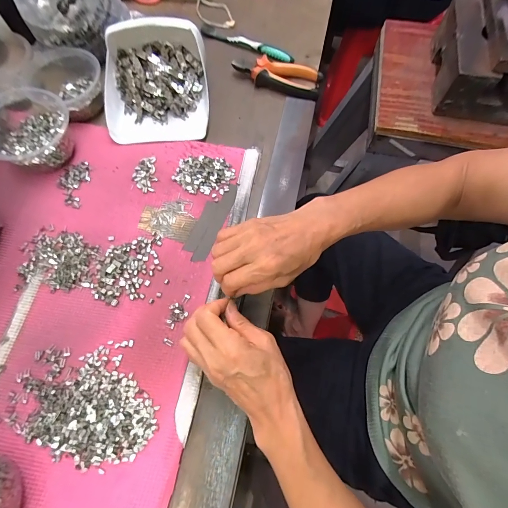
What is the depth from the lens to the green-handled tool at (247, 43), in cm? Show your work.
Opposite edges: (200, 28), (294, 60)
Actual size across the line of sight ~ 17.8 cm
Size in pixels = sqrt((294 - 200)**2 + (60 - 28)**2) = 99 px
Focal length ~ 300 px
Distance = focal length * actual size / size in pixels = 300 * 17.8 / 99 = 53.9 cm
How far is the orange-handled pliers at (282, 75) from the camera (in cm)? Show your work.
Opposite edges: (231, 64), (318, 86)
Actual size across the line of sight ~ 15.1 cm
Size in pixels = sqrt((318 - 231)**2 + (86 - 64)**2) = 90 px
Distance = focal length * actual size / size in pixels = 300 * 15.1 / 90 = 50.3 cm
